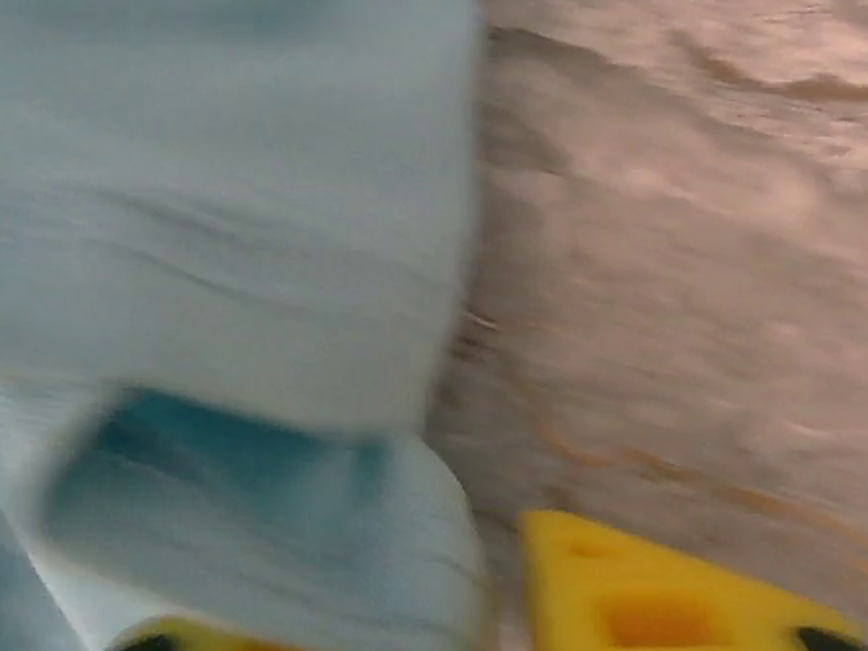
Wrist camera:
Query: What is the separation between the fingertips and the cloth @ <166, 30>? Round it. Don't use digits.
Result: thirteen centimetres
